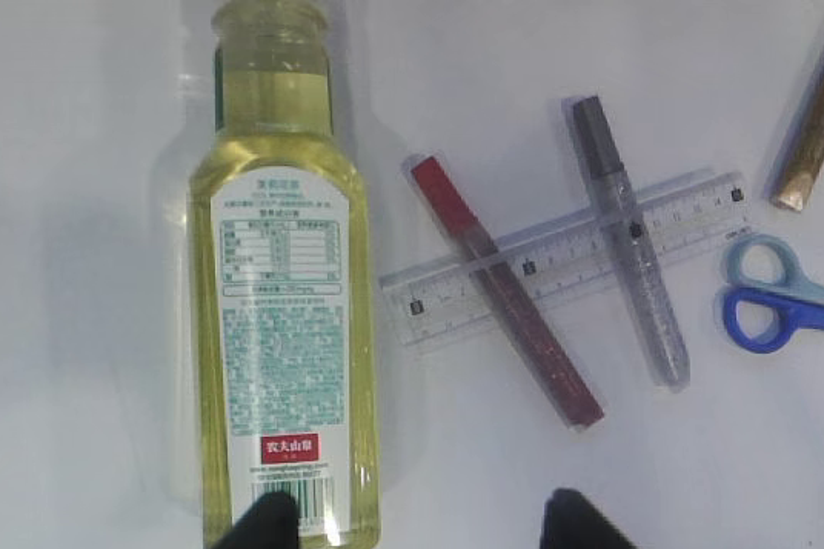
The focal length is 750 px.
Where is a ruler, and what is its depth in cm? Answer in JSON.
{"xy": [695, 214], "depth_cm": 32.7}
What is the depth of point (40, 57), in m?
0.288
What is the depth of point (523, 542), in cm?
32.0
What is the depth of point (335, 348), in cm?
24.5
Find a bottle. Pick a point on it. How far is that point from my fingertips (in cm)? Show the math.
Where the fingertips would meet: at (423, 542), depth ≈ 12.0 cm
Bottle: at (282, 303), depth ≈ 24.1 cm
Forward = object depth - fingertip depth = 24.1 - 12.0 = 12.1 cm
Right of the fingertips ≈ -4.3 cm
Down from the fingertips ≈ -4.4 cm
Total distance = sqrt(forward^2 + right^2 + down^2) = sqrt(12.1^2 + (-4.3)^2 + (-4.4)^2) = 13.6 cm
